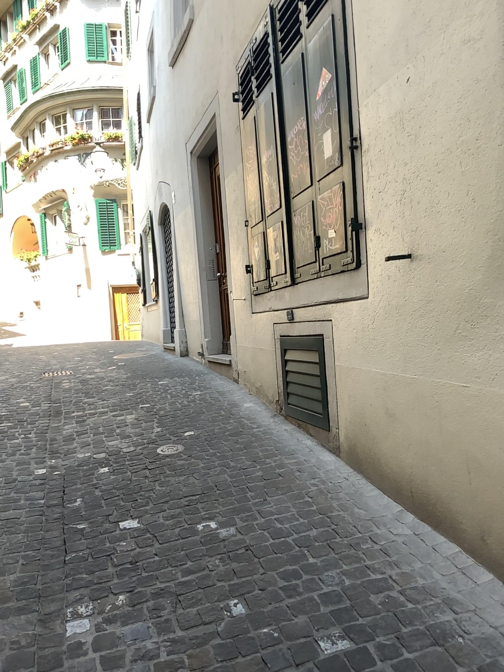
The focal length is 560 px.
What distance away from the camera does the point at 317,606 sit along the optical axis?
210 centimetres

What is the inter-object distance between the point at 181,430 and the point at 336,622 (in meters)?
2.52

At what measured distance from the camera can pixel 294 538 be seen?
259 centimetres

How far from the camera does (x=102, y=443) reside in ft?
13.6

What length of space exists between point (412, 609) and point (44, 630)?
1.36 metres

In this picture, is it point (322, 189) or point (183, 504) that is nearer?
point (183, 504)

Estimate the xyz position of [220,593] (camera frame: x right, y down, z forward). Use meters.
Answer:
(-0.13, 1.03, 2.22)

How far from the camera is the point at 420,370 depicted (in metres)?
2.56

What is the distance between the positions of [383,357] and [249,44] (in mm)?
3224

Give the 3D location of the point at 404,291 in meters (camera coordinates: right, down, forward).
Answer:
(0.71, -0.20, 2.63)

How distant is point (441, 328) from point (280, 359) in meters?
2.15

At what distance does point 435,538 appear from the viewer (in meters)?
2.51

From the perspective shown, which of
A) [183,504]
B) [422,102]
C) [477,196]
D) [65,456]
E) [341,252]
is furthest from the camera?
[65,456]

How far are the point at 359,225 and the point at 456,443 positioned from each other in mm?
1271

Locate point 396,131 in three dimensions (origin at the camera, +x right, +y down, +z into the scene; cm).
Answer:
(65, -93, 256)

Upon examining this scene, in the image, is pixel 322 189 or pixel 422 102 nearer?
pixel 422 102

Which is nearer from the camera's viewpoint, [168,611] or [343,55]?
[168,611]

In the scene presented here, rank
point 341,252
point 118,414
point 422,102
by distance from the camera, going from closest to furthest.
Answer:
point 422,102 → point 341,252 → point 118,414

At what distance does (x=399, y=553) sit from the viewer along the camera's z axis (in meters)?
2.40

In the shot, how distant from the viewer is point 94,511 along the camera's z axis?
9.91ft

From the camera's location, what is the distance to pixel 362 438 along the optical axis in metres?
3.19

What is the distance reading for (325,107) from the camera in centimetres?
331

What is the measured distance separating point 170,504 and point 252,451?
868mm
